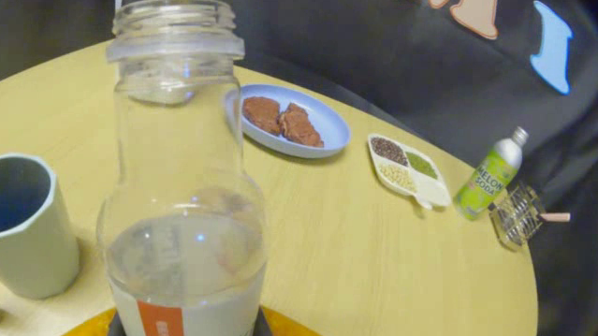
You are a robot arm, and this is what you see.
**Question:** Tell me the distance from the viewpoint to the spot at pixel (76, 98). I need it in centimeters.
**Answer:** Around 39.8 cm.

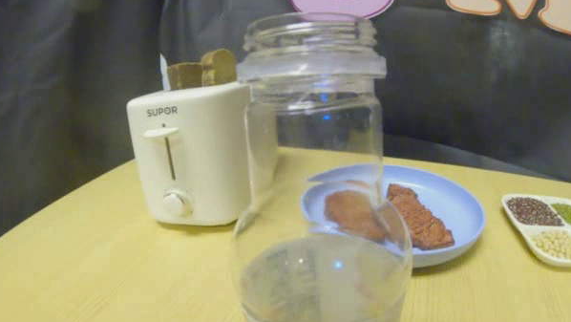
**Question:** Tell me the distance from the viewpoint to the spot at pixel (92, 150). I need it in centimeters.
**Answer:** Around 65.7 cm.

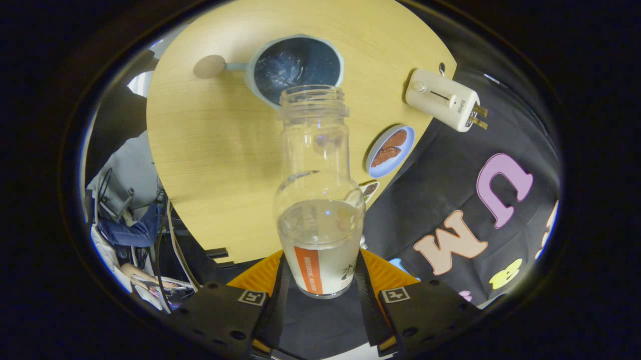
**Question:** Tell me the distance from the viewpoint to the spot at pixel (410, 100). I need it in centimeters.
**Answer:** Around 30.7 cm.

